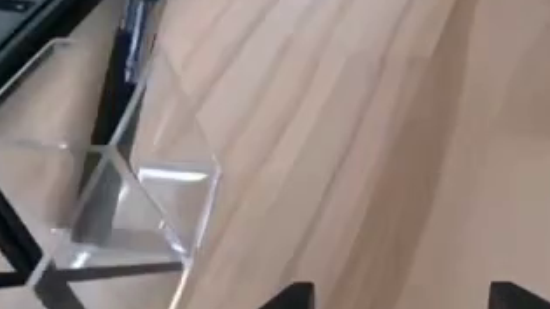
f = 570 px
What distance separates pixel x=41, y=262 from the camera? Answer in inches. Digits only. 8.6
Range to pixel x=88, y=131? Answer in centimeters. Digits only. 34.0
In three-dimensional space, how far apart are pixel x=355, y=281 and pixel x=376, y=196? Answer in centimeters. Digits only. 4.5
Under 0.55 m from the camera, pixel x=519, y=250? Yes
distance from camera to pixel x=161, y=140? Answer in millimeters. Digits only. 320
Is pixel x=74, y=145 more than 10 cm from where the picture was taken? Yes
